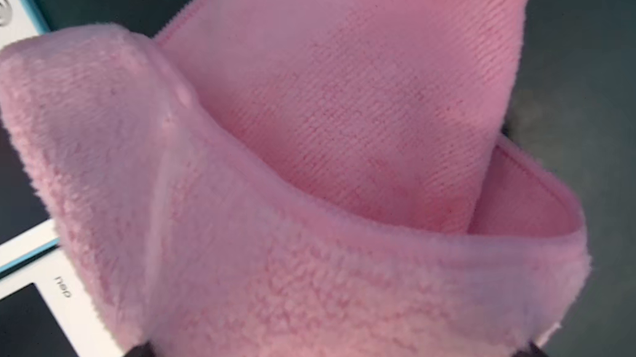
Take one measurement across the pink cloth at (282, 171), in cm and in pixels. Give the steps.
True span ≈ 13.7 cm
Endpoints: (38, 189), (525, 155)
Span in pixels = sqrt((525 - 38)^2 + (189 - 155)^2) = 488 px
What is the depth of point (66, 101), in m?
0.106
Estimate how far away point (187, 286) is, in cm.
9.4
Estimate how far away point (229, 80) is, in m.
0.129
